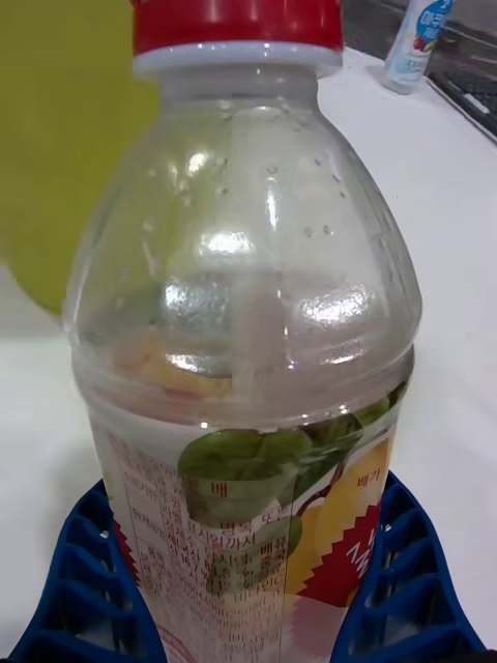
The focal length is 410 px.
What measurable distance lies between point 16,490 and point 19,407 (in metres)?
0.05

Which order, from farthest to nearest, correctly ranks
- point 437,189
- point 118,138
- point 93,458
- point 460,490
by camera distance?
point 437,189
point 460,490
point 93,458
point 118,138

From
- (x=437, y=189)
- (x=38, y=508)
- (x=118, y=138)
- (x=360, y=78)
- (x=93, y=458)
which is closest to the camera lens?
(x=118, y=138)

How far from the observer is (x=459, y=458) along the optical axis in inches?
11.65

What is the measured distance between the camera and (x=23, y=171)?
0.20m

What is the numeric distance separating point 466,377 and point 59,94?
1.133 feet

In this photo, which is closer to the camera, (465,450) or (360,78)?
(465,450)

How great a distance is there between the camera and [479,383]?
1.114 feet

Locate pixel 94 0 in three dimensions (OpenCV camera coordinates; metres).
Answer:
(-0.052, -0.117, 0.140)

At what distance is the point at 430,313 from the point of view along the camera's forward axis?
1.239 ft

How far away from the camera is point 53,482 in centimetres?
23.9

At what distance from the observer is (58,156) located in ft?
0.63

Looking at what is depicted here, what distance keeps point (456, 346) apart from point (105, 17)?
13.59 inches

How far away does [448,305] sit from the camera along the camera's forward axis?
389mm

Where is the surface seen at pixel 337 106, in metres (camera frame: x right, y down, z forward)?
(0.135, -0.333, 0.588)

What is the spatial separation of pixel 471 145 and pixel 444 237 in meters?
0.25

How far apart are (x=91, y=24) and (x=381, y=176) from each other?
1.400 feet

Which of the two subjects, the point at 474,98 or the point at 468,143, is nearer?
the point at 468,143

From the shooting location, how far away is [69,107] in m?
0.17

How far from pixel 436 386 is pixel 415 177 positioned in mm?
307

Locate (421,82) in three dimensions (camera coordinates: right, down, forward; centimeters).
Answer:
(30.6, -43.5, 69.3)

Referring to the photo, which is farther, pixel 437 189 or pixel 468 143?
pixel 468 143

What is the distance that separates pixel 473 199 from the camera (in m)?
0.51
